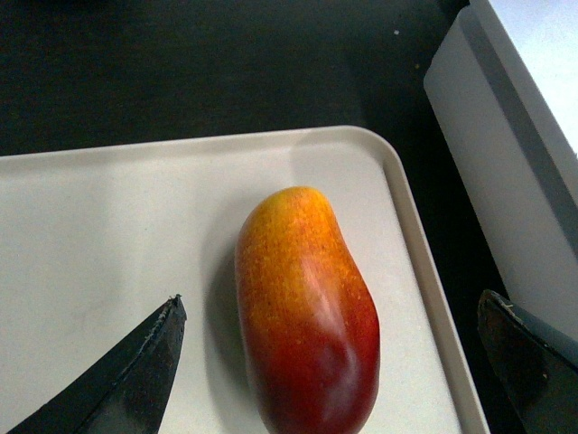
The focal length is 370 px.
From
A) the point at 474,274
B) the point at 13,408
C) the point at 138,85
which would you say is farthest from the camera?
the point at 138,85

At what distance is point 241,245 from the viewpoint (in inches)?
6.72

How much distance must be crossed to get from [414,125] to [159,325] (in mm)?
228

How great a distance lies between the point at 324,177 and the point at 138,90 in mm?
147

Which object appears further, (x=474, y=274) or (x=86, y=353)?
(x=474, y=274)

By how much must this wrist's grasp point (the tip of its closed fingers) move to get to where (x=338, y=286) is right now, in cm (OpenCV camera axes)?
(0.9, 0.2, 4.6)

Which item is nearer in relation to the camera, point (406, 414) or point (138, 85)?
point (406, 414)

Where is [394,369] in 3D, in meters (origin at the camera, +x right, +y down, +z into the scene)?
(0.051, 0.074, 0.184)

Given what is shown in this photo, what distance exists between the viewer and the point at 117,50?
10.70 inches

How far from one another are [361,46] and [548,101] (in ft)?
0.56

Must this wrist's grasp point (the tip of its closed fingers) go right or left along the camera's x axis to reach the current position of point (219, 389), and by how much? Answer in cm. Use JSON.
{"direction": "left", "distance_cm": 4.6}

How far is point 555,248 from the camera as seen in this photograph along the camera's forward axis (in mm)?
153

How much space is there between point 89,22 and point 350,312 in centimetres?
30.1

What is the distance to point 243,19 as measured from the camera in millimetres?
295

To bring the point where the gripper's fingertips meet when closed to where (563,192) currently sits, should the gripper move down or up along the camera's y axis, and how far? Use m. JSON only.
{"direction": "up", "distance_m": 0.037}

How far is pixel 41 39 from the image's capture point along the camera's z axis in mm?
272

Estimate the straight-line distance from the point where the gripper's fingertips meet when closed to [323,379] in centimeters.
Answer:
4.8

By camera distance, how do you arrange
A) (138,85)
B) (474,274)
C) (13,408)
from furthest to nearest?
(138,85), (474,274), (13,408)

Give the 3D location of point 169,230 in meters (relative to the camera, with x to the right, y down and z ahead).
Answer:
(-0.073, 0.002, 0.212)

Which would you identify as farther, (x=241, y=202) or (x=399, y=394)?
(x=241, y=202)

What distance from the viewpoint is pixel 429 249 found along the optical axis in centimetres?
20.3

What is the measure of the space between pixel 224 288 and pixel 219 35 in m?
0.20

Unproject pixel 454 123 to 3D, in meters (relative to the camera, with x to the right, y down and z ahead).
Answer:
(0.094, -0.061, 0.213)

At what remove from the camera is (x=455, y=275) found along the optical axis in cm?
21.1

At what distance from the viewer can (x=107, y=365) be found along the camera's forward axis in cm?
7.3

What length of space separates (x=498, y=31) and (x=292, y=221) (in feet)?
0.44

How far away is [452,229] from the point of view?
8.75 inches
